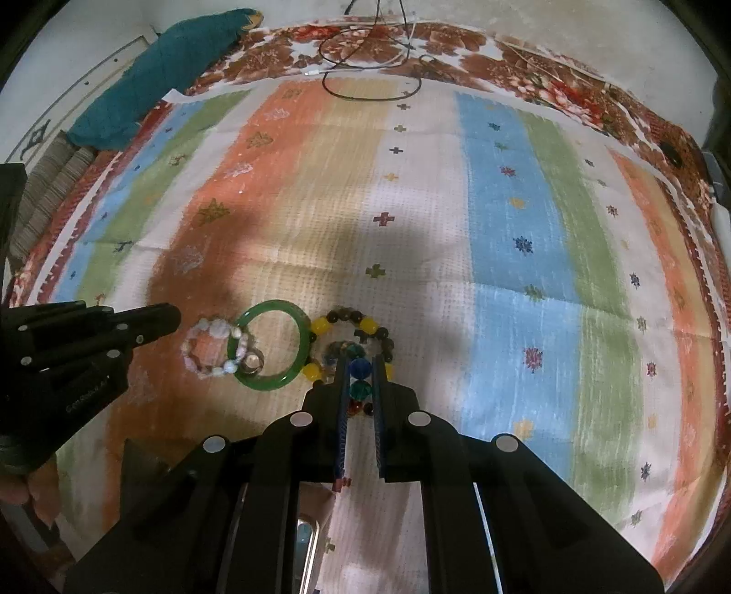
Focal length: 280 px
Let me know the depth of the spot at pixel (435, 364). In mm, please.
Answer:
Roughly 199 millimeters.
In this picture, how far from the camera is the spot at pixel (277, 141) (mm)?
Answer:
Roughly 317 millimeters.
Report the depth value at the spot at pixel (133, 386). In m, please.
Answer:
Roughly 0.185 meters.
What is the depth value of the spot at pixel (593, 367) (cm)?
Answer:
Roughly 19.0 centimeters.
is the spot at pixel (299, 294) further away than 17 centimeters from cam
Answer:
Yes.
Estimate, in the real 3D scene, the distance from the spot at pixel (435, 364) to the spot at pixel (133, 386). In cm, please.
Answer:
Roughly 26.8 centimeters.
